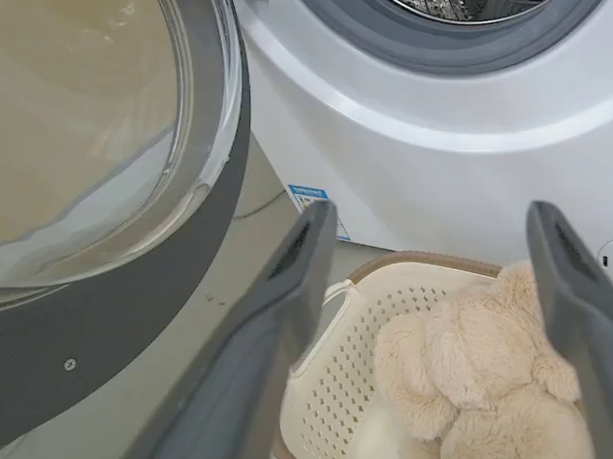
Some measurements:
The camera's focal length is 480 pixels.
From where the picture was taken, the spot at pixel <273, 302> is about 8.5cm away.
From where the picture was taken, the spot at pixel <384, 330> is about 49.7cm away.
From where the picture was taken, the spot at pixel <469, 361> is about 39.9cm away.
